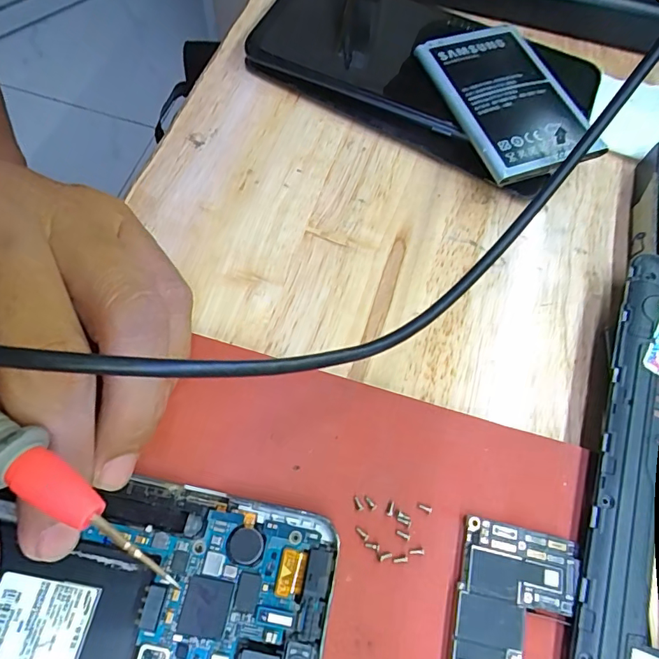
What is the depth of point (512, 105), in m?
0.19
